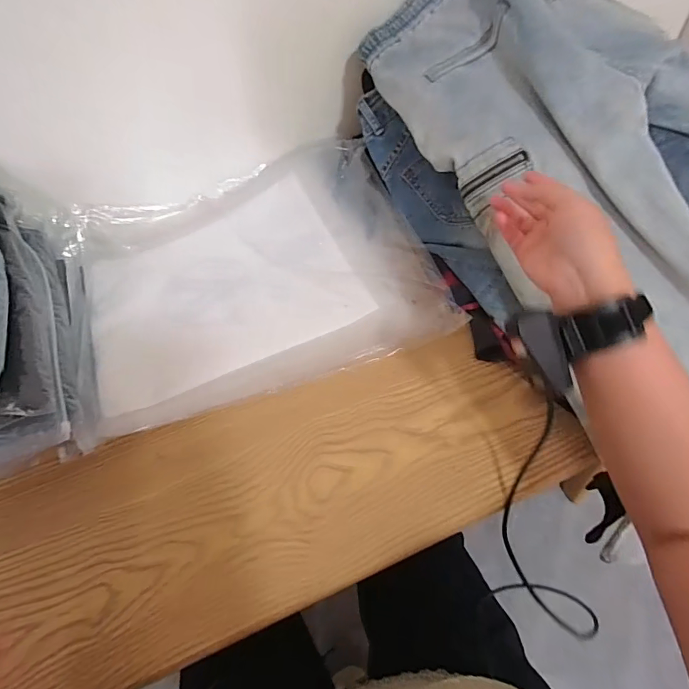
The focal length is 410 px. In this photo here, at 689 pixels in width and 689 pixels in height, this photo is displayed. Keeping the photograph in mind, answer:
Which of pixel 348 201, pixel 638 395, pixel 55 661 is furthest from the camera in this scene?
pixel 348 201

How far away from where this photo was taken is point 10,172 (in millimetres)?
578

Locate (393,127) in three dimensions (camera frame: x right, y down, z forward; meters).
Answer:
(0.070, -0.312, 0.595)

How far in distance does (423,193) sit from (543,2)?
0.787ft

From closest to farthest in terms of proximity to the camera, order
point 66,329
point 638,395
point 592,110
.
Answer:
point 638,395 → point 592,110 → point 66,329

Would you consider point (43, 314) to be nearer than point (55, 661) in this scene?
No

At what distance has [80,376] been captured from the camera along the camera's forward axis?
523mm

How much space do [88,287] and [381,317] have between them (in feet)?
1.452

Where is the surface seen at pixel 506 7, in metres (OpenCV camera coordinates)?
(0.189, -0.394, 0.484)

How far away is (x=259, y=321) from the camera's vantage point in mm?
593

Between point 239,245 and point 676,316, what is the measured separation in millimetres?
571

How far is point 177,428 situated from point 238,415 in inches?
2.94

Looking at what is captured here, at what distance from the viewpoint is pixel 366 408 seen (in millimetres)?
495

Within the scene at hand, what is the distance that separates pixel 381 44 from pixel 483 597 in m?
0.772

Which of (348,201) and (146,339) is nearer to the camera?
(146,339)

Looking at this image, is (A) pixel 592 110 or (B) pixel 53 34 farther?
(B) pixel 53 34

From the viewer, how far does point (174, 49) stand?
1.994 feet

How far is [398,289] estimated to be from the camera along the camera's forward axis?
0.581 m

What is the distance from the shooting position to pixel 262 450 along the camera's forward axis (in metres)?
0.480

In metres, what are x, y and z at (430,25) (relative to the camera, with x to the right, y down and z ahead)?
(0.113, -0.417, 0.542)

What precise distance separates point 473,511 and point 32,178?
733 mm

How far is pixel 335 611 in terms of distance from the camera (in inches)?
38.46

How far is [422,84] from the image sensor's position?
0.520 m
